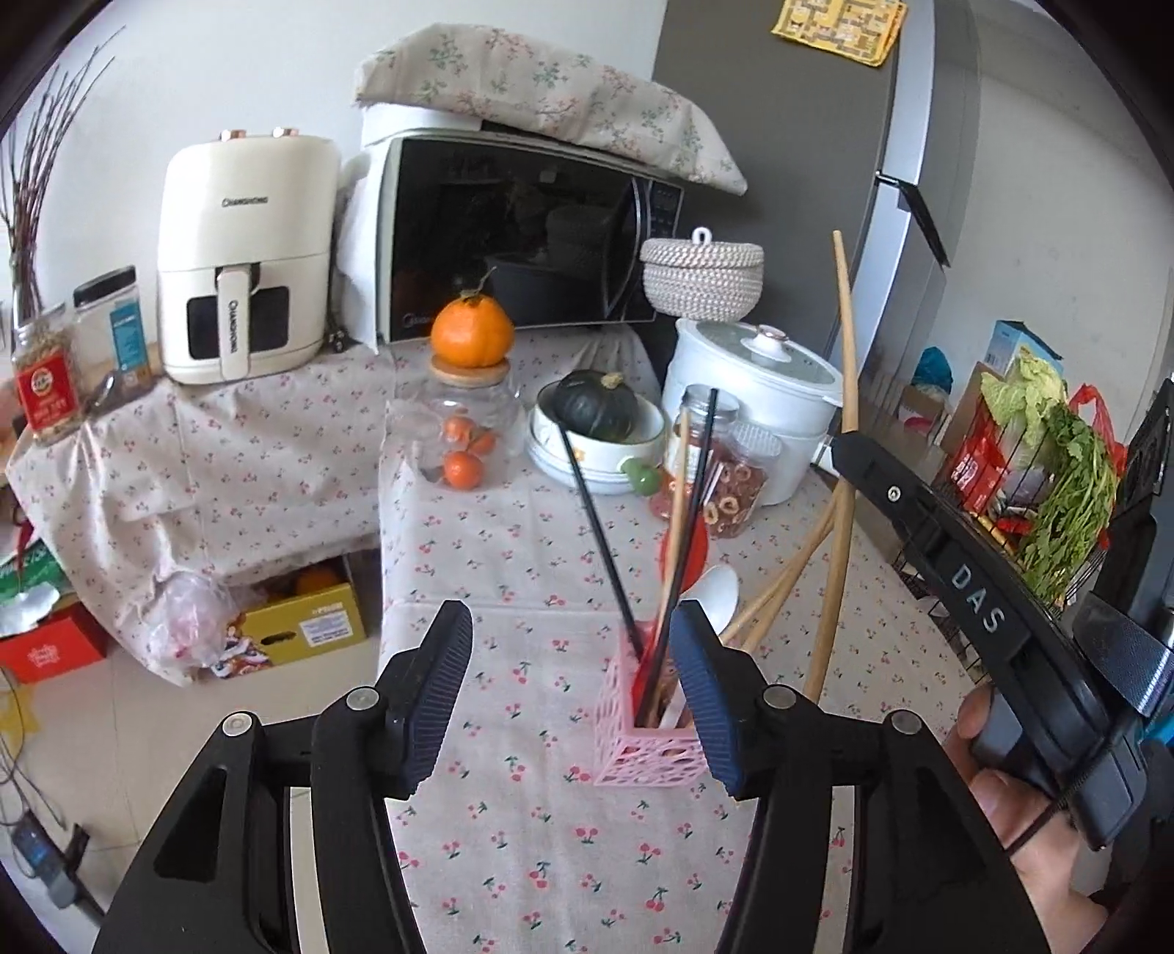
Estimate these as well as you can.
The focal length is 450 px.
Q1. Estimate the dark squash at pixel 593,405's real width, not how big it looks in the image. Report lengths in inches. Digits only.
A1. 3.9

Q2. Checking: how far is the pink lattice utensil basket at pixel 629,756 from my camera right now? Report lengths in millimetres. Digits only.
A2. 224

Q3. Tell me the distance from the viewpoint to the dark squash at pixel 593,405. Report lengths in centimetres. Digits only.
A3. 47.6

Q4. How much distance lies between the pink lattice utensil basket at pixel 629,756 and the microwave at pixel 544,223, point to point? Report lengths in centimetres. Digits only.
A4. 56.8

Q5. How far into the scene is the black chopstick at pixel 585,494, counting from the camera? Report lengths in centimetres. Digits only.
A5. 48.4

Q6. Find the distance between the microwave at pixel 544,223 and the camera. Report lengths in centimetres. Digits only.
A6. 49.8

